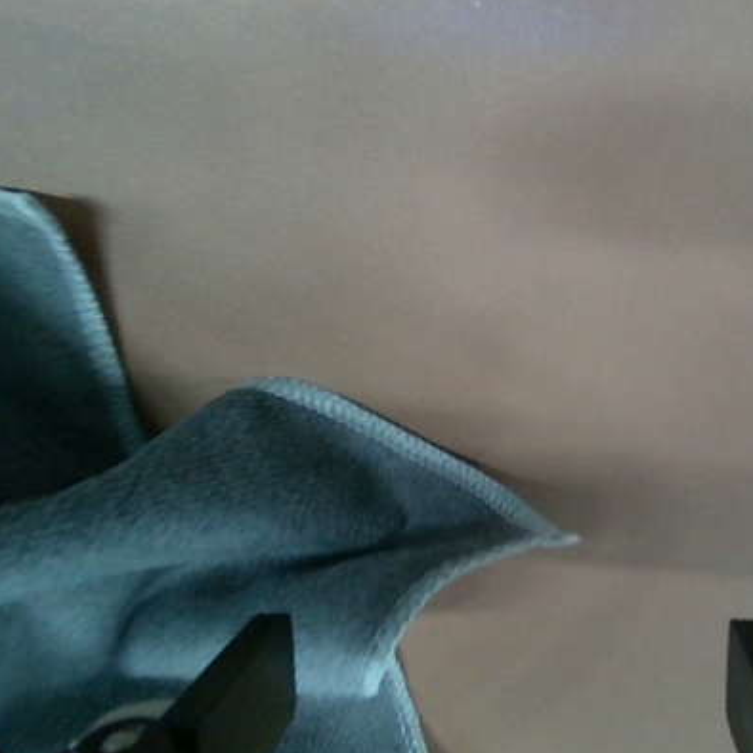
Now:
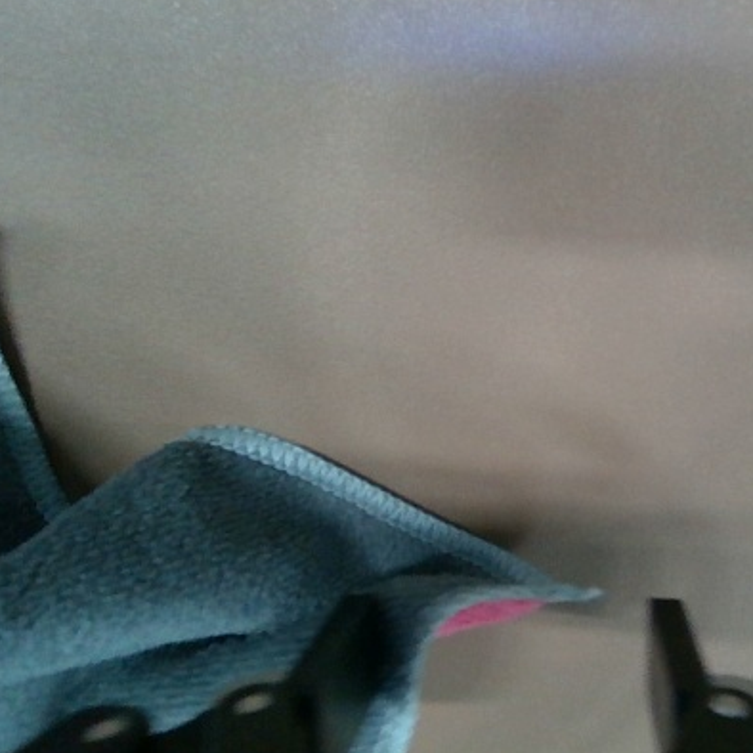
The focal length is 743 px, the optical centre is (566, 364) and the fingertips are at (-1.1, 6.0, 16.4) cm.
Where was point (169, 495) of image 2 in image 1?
[234, 429]
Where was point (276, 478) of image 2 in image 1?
[317, 420]
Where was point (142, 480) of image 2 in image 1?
[212, 416]
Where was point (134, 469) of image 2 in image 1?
[205, 408]
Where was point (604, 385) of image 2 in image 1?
[605, 350]
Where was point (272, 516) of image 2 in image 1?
[315, 451]
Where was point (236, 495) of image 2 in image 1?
[286, 432]
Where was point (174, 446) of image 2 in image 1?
[236, 391]
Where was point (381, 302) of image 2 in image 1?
[416, 271]
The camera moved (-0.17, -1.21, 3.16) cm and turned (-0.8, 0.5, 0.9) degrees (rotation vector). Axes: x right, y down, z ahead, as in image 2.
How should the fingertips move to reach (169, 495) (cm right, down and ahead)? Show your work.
In image 1: (234, 429)
Lens distortion: small
With the camera's turn undone = (234, 429) rotated by (0.8, -0.5, -0.9) degrees = (228, 424)
Shift in y = 424 − 495 = -71 px
Pixels from centre = 424 − 364 = 60 px
Depth = (focal length × move down − pixels from centre × move ahead) ÷ shift = (743 × (-1.21) − 60 × 3.16) ÷ (-71) = (-899.03 − 189.6) ÷ (-71) = -1088.63 ÷ (-71) = 15.3 cm
Right of the camera = (x − centre x) × depth ÷ focal length = (169 − 566) × 15.3 ÷ 743 = -8.2 cm
Down from the camera = (y − centre y) × depth ÷ focal length = (495 − 364) × 15.3 ÷ 743 = 2.7 cm
From the fingertips = (right, down, depth) − fingertips = (-8.2, 2.7, 15.3) − (-1.1, 6.0, 16.4) = (-7.1, -3.3, -1.1) cm
If I closed now, would that point be between the fingertips? no
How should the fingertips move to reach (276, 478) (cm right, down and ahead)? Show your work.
In image 1: (317, 420)
Lens distortion: small
With the camera's turn undone = (317, 420) rotated by (0.8, -0.5, -0.9) degrees = (311, 414)
Shift in y = 414 − 478 = -64 px
Pixels from centre = 414 − 364 = 50 px
Depth = (focal length × move down − pixels from centre × move ahead) ÷ shift = (743 × (-1.21) − 50 × 3.16) ÷ (-64) = (-899.03 − 158) ÷ (-64) = -1057.03 ÷ (-64) = 16.5 cm
Right of the camera = (x − centre x) × depth ÷ focal length = (276 − 566) × 16.5 ÷ 743 = -6.4 cm
Down from the camera = (y − centre y) × depth ÷ focal length = (478 − 364) × 16.5 ÷ 743 = 2.5 cm
From the fingertips = (right, down, depth) − fingertips = (-6.4, 2.5, 16.5) − (-1.1, 6.0, 16.4) = (-5.3, -3.5, 0.1) cm
If I closed now, would that point be between the fingertips? no
